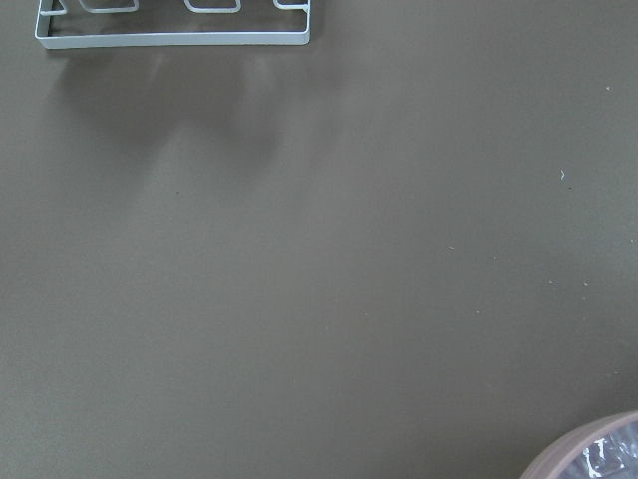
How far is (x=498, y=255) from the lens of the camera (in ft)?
1.125

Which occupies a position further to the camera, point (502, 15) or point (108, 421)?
point (502, 15)

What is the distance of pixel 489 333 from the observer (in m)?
0.330

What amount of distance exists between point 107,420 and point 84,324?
70 millimetres

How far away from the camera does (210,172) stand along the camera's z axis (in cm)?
36.3

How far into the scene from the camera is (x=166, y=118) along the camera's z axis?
37.5 centimetres

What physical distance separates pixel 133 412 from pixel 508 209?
31.1cm

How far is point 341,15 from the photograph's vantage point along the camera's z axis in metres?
0.392

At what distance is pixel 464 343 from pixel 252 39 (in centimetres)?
29.1

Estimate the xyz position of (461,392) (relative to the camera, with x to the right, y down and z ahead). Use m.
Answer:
(0.098, 0.104, 0.322)

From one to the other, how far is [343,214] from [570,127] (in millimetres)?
193

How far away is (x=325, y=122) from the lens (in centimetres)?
37.0

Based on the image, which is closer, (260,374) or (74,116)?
(260,374)

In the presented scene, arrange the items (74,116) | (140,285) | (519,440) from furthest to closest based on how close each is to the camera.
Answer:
(74,116)
(140,285)
(519,440)

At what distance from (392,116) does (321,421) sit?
9.32 inches

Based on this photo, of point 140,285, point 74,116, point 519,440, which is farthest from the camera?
point 74,116

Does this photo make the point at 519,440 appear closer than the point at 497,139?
Yes

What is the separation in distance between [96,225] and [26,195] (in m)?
0.064

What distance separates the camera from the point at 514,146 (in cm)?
36.2

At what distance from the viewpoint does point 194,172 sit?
0.364 m

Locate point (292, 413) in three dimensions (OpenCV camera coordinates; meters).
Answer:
(-0.019, 0.119, 0.322)

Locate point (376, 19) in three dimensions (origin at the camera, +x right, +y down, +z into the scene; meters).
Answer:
(0.048, -0.187, 0.390)

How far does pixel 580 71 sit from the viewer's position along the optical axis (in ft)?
1.229
